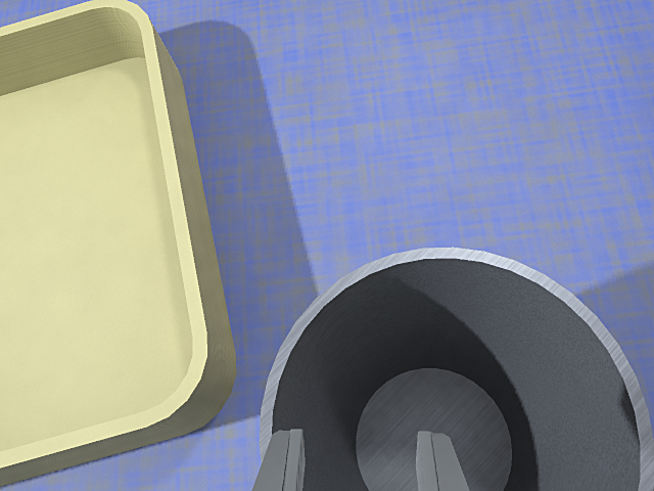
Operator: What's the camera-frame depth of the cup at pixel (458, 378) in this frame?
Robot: 0.229 meters, roughly.
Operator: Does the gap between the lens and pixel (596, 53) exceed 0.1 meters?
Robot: Yes.
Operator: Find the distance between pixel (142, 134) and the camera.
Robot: 0.290 meters.
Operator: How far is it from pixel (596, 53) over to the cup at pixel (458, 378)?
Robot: It's about 0.167 meters.
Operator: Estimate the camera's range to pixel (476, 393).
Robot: 0.226 meters, roughly.
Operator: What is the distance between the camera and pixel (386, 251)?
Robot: Close to 0.256 meters.
